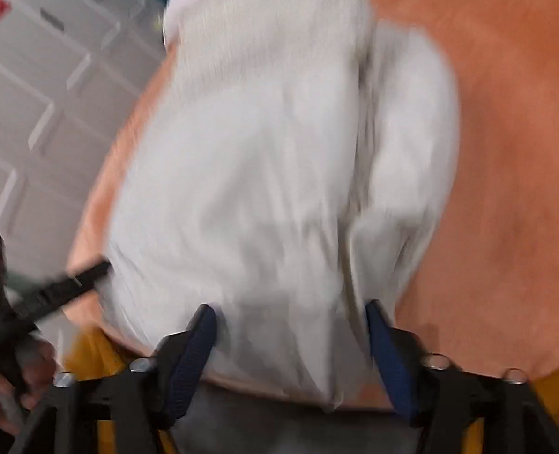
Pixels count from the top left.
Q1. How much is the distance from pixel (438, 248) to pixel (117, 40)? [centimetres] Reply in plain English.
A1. From pixel (438, 248) to pixel (117, 40) it is 199.2 cm.

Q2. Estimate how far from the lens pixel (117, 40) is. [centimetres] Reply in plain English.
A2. Pixel (117, 40) sits 131.1 cm from the camera.

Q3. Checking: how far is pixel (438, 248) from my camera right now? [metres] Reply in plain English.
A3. Pixel (438, 248) is at a depth of 0.171 m.

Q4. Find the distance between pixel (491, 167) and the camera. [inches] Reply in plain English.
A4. Pixel (491, 167) appears at a camera distance of 6.6 in.

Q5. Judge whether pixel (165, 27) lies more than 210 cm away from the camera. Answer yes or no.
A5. no

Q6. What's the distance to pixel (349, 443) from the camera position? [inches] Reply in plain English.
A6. The z-distance from the camera to pixel (349, 443) is 6.3 in.

